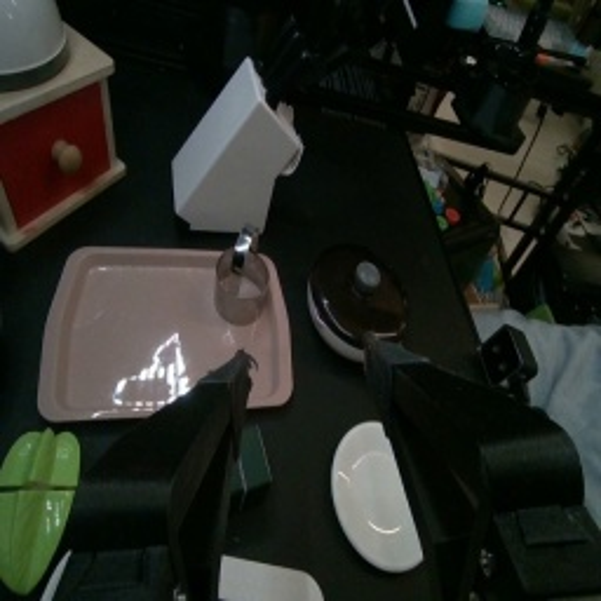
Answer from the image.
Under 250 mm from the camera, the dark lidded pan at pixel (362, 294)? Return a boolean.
False

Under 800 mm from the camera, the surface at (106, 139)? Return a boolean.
True

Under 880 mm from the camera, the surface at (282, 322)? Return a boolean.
True

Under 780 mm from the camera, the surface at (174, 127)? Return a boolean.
True

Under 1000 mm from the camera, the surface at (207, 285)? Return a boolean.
True

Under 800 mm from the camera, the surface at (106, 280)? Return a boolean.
True

